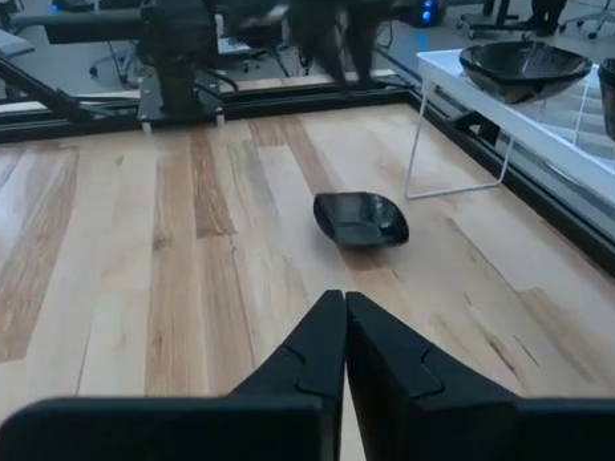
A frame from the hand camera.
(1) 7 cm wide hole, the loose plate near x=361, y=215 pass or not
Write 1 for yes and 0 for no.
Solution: 0
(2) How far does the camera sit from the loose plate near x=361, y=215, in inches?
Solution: 16.3 in
